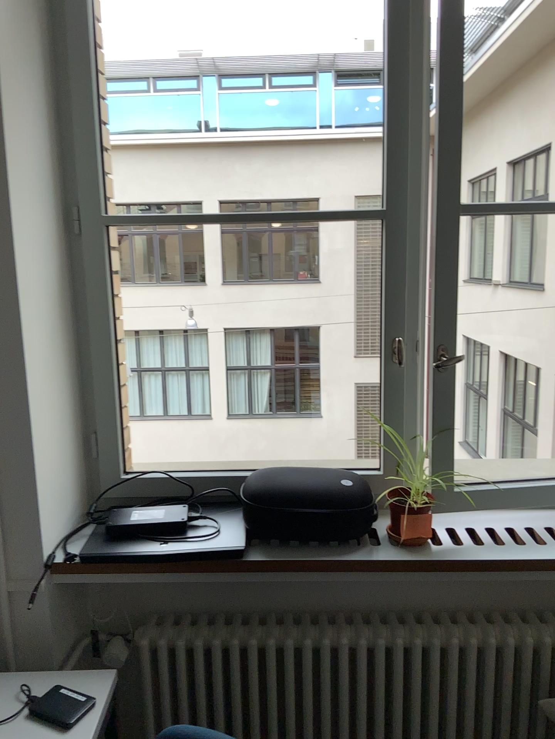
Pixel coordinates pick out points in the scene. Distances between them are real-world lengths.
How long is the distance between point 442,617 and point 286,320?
6.92 ft

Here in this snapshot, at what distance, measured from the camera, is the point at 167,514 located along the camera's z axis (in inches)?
61.9

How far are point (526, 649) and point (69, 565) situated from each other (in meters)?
1.17

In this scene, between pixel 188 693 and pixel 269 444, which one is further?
pixel 269 444

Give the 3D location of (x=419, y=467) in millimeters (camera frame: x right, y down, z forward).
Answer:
(371, 277, 1599)

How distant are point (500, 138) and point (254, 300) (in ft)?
5.67

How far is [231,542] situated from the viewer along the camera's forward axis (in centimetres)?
146

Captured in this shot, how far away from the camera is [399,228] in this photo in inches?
62.2

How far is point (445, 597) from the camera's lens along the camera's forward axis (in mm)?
1656

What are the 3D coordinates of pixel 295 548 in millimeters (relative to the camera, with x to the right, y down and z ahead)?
(46, 461, 1513)

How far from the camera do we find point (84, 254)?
5.28ft

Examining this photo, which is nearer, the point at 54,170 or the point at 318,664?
the point at 54,170

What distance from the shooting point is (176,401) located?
4.13 metres

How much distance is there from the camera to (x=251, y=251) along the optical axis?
12.3 ft

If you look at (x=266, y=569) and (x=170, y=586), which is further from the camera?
(x=170, y=586)

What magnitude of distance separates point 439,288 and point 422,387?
0.26m

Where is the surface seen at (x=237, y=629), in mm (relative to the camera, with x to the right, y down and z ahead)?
(-102, 697, 1599)

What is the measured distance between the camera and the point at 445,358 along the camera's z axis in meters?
1.51

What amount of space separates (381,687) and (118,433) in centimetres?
97

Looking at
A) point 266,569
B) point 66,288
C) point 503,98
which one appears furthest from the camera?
point 503,98

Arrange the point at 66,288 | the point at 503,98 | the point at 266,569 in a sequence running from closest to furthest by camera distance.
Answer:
the point at 266,569 → the point at 66,288 → the point at 503,98

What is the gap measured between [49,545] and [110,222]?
832 mm

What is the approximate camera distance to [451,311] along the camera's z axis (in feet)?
4.90
